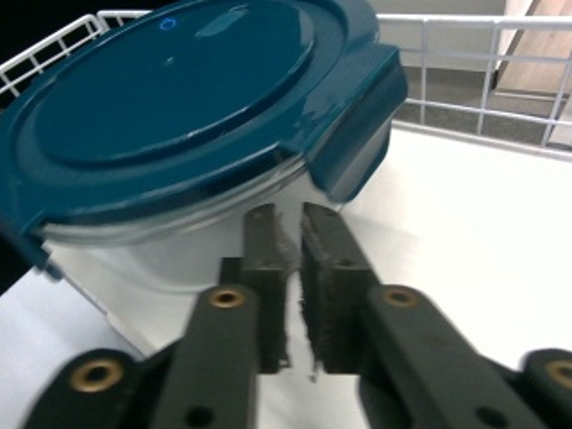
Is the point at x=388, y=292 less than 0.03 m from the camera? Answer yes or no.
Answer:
no
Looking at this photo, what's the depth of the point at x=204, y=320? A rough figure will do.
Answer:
0.07 m
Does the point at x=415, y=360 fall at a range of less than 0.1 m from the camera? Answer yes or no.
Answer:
yes
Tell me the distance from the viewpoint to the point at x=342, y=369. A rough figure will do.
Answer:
0.09 m
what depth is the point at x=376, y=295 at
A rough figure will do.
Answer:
0.08 m
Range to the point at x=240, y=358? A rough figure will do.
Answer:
0.06 m
